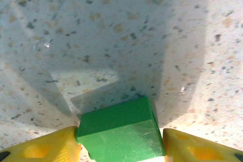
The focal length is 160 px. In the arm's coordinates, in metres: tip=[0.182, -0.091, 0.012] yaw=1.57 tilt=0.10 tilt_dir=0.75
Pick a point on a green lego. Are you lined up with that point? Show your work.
Green lego: at (119, 132)
Where the gripper would land: (120, 136)
Gap right in the image ≈ -0.001 m
Gap up in the image ≈ 0.014 m
Image right, in the arm's axes = (cos(yaw), sin(yaw)) = (cos(1.57), sin(1.57)) = (0.001, 1.000)
Image up, in the arm's axes = (-sin(yaw), cos(yaw)) = (-1.000, 0.001)
Move = gap right × image right + gap up × image up = -0.001 × (0.001, 1.000) + 0.014 × (-1.000, 0.001) = (-0.014, -0.001) m
Target = tip + move = (0.182, -0.091) + (-0.014, -0.001) = (0.168, -0.092) m
Length of the move = √((-0.014)² + (-0.001)²) = 0.014 m
Lined up (within 0.02 m)? 0.014 < 0.02, so yes
